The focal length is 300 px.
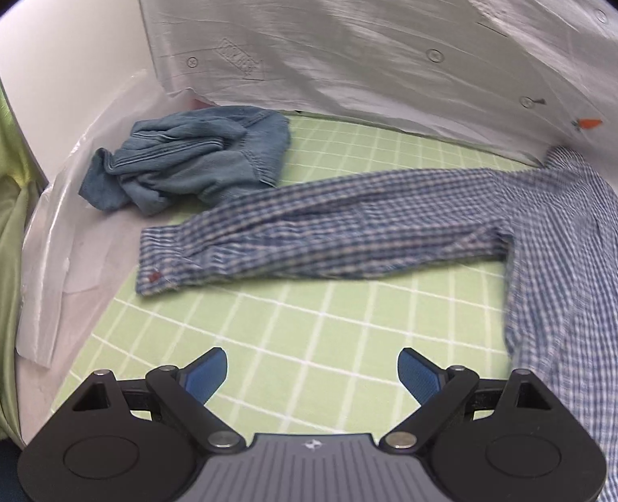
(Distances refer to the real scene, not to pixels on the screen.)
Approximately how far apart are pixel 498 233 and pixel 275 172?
0.27 m

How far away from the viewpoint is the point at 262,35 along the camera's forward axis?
1.618 feet

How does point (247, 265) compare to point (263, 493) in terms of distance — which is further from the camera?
point (247, 265)

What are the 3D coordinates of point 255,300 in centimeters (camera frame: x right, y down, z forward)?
(-4.8, 4.5, 26.4)

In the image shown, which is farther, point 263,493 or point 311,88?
point 311,88

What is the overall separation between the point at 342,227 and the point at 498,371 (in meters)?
0.21

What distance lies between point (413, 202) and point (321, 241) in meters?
0.15

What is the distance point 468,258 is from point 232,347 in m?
0.26

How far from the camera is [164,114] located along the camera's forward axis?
52.2cm

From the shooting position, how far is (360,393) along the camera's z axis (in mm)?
202

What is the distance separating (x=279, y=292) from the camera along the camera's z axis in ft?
0.88

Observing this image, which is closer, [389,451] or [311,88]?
[389,451]

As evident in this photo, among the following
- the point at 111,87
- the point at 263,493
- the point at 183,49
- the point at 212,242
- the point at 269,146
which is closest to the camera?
the point at 263,493

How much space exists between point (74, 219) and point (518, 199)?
0.65 metres

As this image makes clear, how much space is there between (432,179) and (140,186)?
1.269 ft

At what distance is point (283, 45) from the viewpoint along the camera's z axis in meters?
0.50

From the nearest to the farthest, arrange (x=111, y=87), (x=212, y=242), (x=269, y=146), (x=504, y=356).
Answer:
(x=504, y=356)
(x=212, y=242)
(x=269, y=146)
(x=111, y=87)

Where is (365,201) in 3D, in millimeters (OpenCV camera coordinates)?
(68, -60, 354)

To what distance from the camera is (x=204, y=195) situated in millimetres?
326

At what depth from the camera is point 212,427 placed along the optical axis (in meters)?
0.06

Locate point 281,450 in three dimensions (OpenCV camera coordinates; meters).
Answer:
(-0.006, 0.042, 0.053)

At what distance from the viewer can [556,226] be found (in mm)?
295

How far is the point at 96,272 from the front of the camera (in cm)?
29.5
